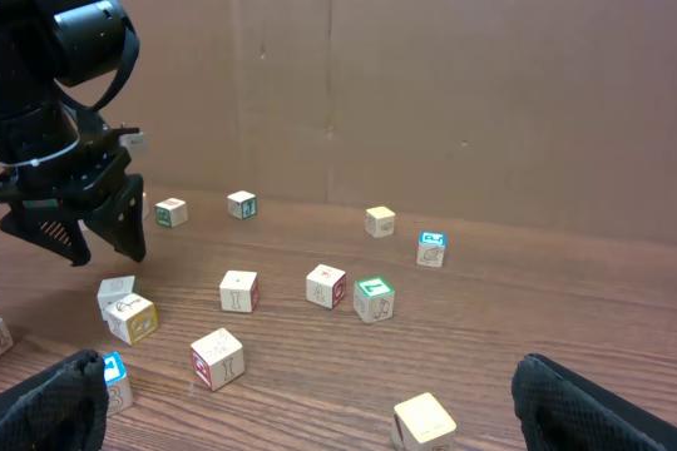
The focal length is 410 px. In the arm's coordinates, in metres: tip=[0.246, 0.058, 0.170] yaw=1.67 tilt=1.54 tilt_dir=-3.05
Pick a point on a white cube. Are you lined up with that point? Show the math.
White cube: pixel (218, 361)
Going straight down, the gripper lands: below the picture
Error right in the picture ≈ -0.076 m
Error up in the picture ≈ 0.158 m
Picture right, in the arm's axes = (cos(yaw), sin(yaw)) = (cos(1.67), sin(1.67)) = (-0.099, 0.995)
Picture up, in the arm's axes = (-sin(yaw), cos(yaw)) = (-0.995, -0.099)
Move = error right × picture right + error up × picture up = -0.076 × (-0.099, 0.995) + 0.158 × (-0.995, -0.099) = (-0.150, -0.091) m
Target = tip + move = (0.246, 0.058) + (-0.150, -0.091) = (0.096, -0.033) m
Length of the move = √((-0.150)² + (-0.091)²) = 0.175 m
Lined up (within 0.02 m)? 0.175 ≥ 0.02, so no
